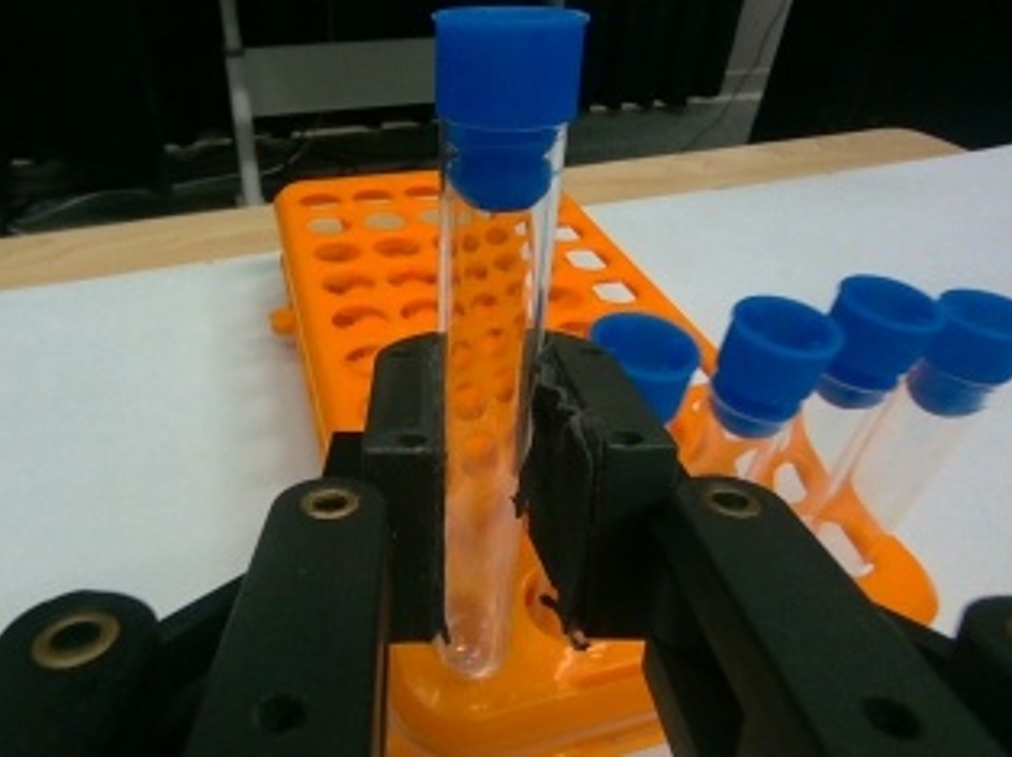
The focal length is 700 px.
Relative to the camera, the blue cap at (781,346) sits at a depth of 10.3 centimeters.
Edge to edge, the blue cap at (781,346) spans 1.4 centimeters.
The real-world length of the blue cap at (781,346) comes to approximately 2.2 centimeters.
